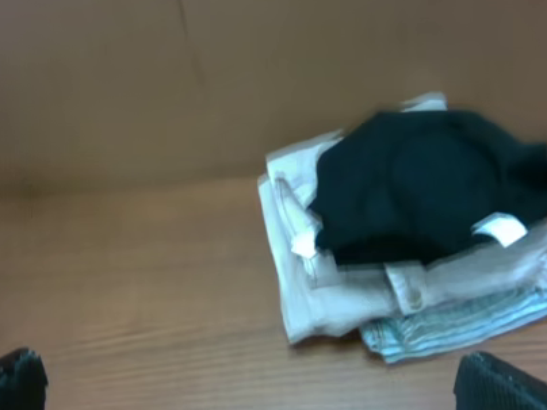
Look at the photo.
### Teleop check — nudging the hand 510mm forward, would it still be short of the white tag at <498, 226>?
No.

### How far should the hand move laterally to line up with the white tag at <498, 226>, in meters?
0.211m to the right.

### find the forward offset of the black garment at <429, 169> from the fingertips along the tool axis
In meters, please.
0.316m.

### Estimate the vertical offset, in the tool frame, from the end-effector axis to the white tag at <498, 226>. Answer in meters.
0.094m down.

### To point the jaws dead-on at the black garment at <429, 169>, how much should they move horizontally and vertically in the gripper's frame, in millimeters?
165mm to the right, 61mm down.

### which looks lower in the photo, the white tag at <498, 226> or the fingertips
The fingertips.

